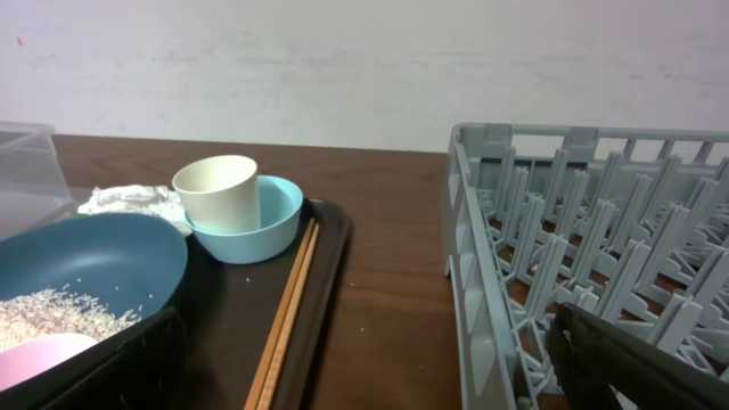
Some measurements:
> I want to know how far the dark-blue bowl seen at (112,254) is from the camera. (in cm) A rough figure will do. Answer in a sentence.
From the lens, the dark-blue bowl seen at (112,254) is about 35 centimetres away.
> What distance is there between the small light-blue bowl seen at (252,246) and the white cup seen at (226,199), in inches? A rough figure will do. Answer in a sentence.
The white cup seen at (226,199) lies at a distance from the small light-blue bowl seen at (252,246) of about 2 inches.
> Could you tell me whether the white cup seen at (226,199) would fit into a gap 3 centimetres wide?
no
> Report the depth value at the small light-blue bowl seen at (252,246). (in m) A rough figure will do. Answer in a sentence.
The small light-blue bowl seen at (252,246) sits 0.35 metres from the camera.
